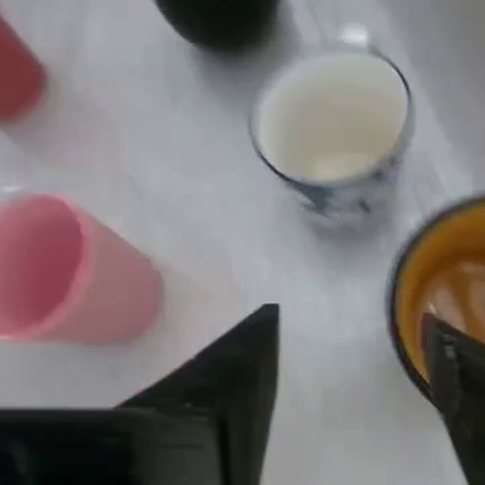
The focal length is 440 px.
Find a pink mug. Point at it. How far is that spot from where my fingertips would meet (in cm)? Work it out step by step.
Where the fingertips would meet: pixel (344, 319), depth ≈ 10.9 cm
Pink mug: pixel (55, 282), depth ≈ 31.3 cm
Forward = object depth − fingertip depth = 31.3 − 10.9 = 20.4 cm
Right of the fingertips ≈ -18.8 cm
Down from the fingertips ≈ 0.8 cm
Straight-line distance = √(forward² + right² + down²) = √(20.4² + (-18.8)² + 0.8²) = 27.8 cm
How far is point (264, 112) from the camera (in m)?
0.236
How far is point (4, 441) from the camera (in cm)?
3.6
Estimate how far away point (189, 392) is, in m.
0.063
